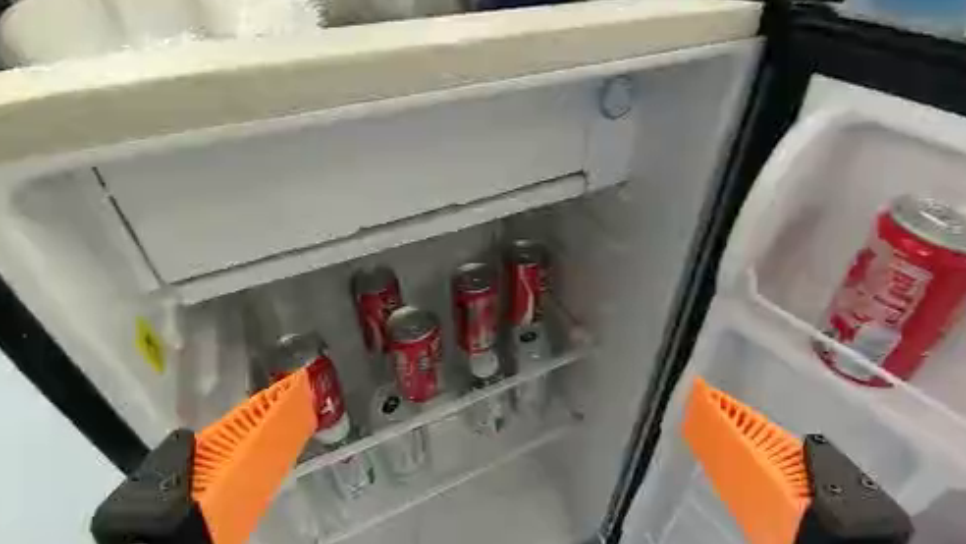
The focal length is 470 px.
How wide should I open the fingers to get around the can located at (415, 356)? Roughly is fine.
That'd be about 6 cm.
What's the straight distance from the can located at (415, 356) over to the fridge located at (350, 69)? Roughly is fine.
Roughly 34 cm in a straight line.
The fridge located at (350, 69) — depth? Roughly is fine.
About 20 cm from the camera.
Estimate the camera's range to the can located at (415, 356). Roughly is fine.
Close to 49 cm.
